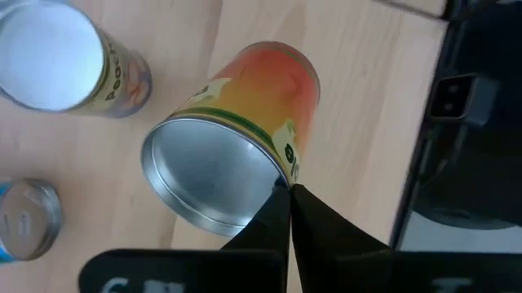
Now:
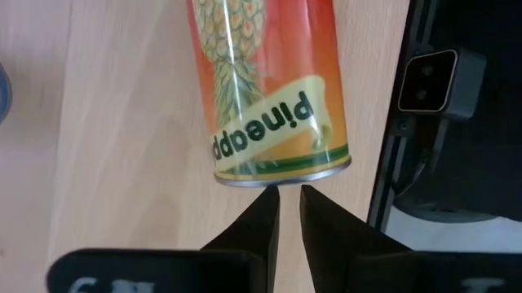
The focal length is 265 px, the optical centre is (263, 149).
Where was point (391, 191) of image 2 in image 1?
[417, 184]
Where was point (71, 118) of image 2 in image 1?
hidden
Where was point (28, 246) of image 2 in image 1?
[149, 197]
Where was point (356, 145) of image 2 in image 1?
[397, 139]
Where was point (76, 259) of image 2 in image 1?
on the gripper
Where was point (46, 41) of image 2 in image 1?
[179, 51]
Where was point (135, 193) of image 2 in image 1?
hidden
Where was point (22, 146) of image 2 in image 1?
[154, 124]
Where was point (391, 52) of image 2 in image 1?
[427, 74]
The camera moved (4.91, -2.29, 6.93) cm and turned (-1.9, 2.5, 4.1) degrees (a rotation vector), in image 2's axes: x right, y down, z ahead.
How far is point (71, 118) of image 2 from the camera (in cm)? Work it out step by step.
Match in image 1: hidden, so can't triangulate
Depth by eye ≈ 14.4 cm
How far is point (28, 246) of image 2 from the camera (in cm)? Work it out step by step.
Match in image 1: (149, 197)
Lens distortion: small
With the camera's turn undone = (149, 197) rotated by (1.9, -2.5, -4.1) degrees = (139, 197)
Parallax in x = 139 - 28 = 111 px
Pixels from centre = 139 - 263 = -124 px
Depth = (focal length × move right - pixels from centre × move ahead) / parallax = (265 × 4.91 - (-124) × 6.93) / 111 = (1301.15 - (-859.32)) / 111 = 2160.47 / 111 = 19.5 cm
